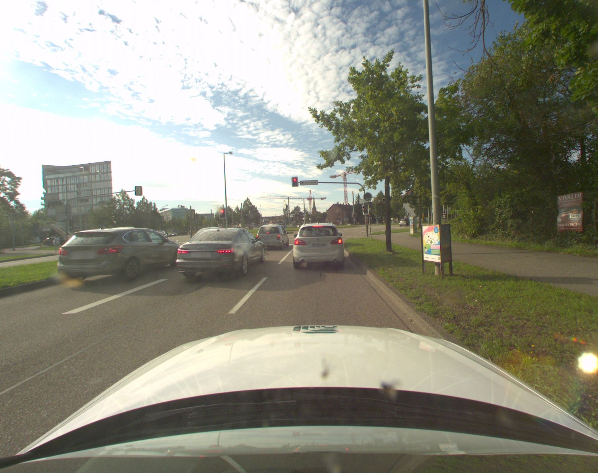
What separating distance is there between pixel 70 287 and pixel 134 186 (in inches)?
943

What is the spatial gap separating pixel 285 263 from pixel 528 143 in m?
9.63

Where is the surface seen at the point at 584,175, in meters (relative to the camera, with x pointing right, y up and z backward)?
(8.67, 1.83, -7.72)

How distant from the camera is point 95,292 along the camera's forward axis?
700cm

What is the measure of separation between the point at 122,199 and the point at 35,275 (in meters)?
79.7

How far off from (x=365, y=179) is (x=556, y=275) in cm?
844

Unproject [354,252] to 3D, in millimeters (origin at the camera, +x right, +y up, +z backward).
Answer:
(2528, -697, -12032)

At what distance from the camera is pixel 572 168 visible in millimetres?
8825

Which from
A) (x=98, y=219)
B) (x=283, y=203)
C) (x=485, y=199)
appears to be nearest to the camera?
(x=485, y=199)

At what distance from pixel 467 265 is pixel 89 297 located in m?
9.39

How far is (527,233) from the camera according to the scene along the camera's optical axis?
1000 centimetres

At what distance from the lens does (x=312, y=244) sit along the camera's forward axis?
9065mm

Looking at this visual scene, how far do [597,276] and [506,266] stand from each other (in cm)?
177

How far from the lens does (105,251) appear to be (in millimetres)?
7708

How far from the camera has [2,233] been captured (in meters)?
30.3

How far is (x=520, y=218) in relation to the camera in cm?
1067

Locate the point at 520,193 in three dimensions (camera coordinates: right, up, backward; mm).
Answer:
(8672, 1678, -10067)

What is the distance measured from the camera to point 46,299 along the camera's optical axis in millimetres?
6442

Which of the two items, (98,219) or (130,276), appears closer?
(130,276)

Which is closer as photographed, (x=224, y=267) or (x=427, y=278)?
(x=427, y=278)

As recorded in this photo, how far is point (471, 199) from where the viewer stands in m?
13.2

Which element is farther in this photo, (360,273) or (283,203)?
(283,203)

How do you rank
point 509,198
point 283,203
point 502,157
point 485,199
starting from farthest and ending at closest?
point 283,203, point 485,199, point 509,198, point 502,157
